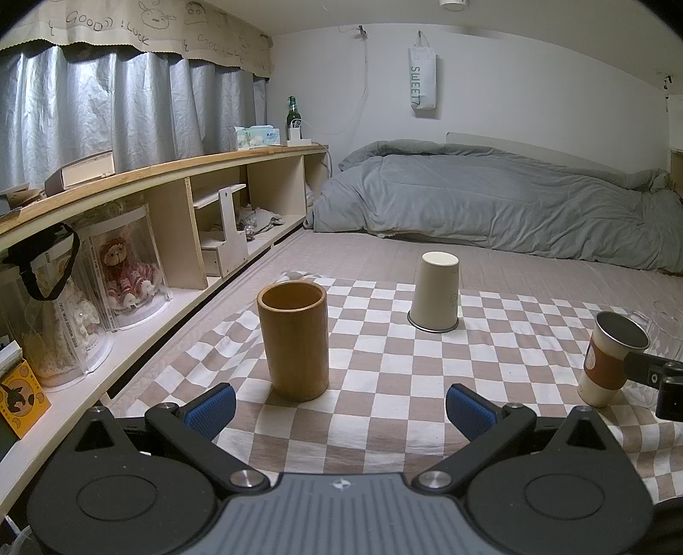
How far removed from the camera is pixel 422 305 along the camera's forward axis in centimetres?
46.3

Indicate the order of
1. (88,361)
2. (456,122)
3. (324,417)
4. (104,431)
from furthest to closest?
(456,122)
(88,361)
(324,417)
(104,431)

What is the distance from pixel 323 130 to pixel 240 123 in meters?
0.41

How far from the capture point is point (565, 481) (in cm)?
4.8

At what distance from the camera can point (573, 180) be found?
1031 millimetres

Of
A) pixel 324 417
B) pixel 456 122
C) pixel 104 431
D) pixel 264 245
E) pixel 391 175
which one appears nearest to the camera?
pixel 104 431

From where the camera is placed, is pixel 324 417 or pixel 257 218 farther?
pixel 257 218

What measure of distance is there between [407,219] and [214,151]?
0.80 metres

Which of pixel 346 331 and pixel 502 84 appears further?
pixel 502 84

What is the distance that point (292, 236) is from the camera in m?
1.09

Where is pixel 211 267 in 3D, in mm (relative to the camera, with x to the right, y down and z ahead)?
(-304, -102, 700)

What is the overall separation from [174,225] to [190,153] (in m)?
0.50

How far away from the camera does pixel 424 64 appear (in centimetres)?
101.9

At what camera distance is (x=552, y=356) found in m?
0.39

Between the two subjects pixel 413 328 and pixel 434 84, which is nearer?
pixel 413 328

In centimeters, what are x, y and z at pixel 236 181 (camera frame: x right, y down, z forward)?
(-41.2, -51.2, 113.4)

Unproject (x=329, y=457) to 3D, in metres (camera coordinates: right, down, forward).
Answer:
(-0.012, 0.148, 0.298)

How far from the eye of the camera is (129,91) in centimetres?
58.1

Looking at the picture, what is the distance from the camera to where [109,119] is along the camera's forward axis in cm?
55.4

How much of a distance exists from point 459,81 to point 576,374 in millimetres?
1367

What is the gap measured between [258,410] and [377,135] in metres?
1.37

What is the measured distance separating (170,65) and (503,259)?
129.4cm

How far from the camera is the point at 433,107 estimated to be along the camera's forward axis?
1.13m
